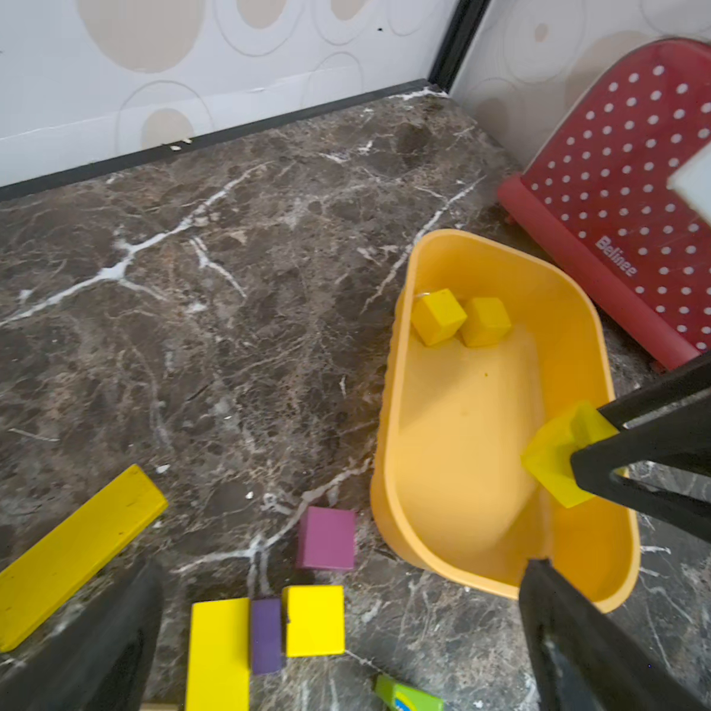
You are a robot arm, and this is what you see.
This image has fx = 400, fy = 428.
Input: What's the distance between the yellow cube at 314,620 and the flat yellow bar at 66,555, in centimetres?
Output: My estimate is 13 centimetres.
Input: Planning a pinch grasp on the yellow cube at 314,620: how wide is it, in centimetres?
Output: Maybe 3 centimetres.
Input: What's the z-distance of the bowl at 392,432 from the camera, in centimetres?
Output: I'd say 23 centimetres.
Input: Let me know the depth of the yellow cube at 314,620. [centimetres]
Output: Roughly 21 centimetres.
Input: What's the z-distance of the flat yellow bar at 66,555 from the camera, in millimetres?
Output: Roughly 207 millimetres.
